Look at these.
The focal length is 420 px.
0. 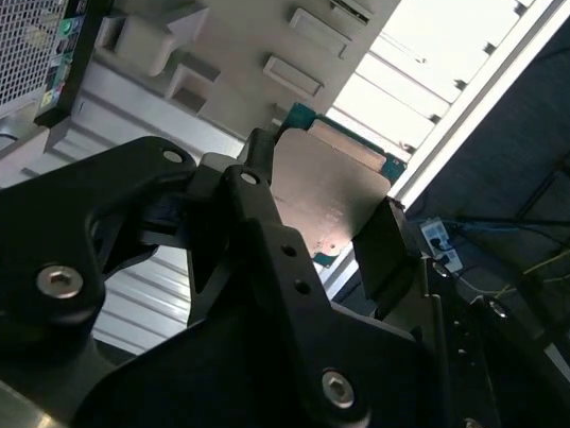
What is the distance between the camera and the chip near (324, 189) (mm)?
144 millimetres
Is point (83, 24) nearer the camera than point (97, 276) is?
no
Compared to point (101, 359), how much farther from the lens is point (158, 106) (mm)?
362 millimetres
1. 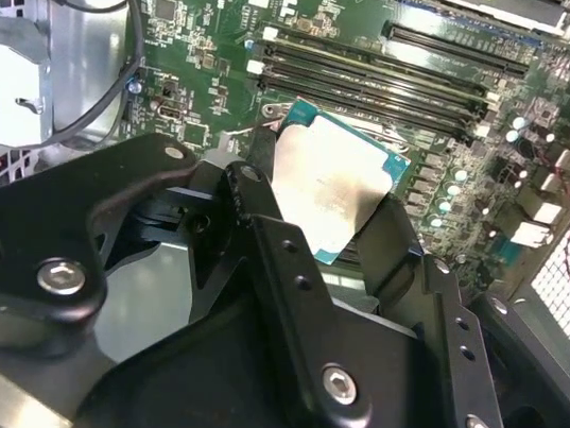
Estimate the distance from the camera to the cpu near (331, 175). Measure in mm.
143 millimetres
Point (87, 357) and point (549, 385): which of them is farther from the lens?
point (549, 385)
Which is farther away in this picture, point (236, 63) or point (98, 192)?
point (236, 63)
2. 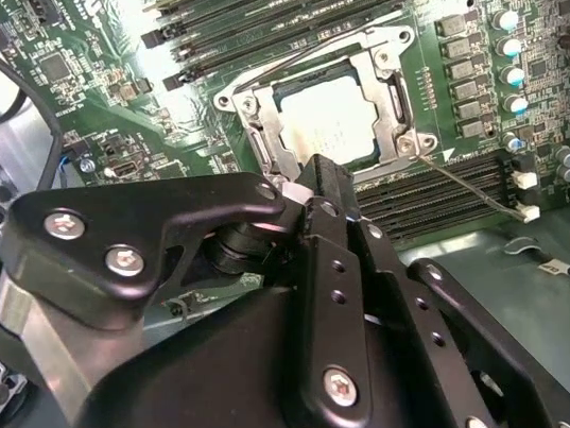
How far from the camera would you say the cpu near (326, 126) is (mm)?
214 millimetres
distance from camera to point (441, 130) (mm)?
220 millimetres
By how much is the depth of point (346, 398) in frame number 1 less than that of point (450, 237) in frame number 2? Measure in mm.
191 millimetres
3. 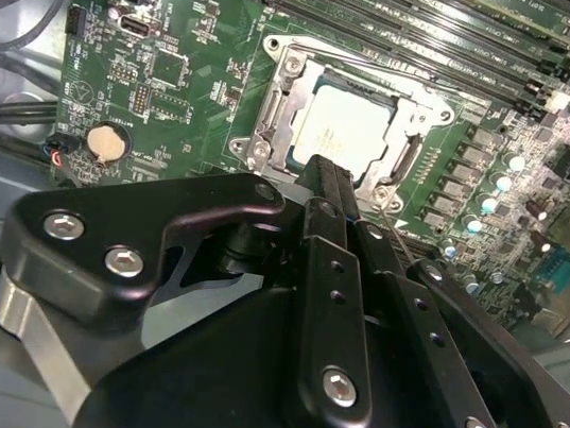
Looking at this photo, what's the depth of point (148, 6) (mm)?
198 millimetres
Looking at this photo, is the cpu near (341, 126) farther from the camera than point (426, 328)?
yes
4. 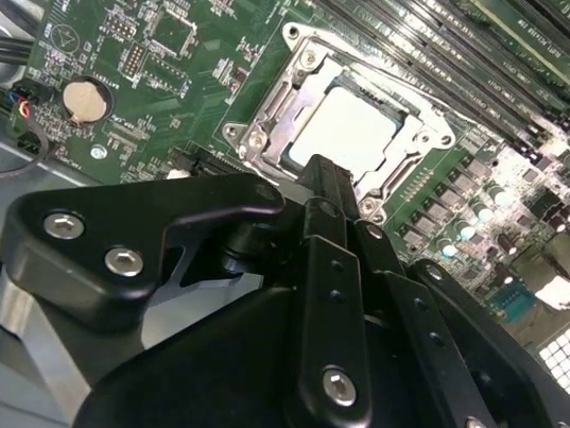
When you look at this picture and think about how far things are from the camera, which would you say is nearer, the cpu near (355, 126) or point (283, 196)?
point (283, 196)
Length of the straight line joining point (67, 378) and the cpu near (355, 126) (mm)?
169 millimetres
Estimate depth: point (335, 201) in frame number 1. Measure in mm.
147 millimetres
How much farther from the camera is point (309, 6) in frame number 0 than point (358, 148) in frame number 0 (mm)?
227 millimetres
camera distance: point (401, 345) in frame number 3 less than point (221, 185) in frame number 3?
yes
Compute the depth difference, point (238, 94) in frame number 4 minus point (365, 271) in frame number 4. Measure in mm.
98 millimetres
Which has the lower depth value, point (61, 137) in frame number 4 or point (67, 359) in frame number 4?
point (67, 359) in frame number 4
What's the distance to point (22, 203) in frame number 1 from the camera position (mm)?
71 millimetres
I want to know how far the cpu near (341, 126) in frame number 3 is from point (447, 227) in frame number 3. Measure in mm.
93 millimetres
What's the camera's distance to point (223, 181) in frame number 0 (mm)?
108 millimetres
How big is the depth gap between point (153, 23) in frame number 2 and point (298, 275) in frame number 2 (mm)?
109 millimetres
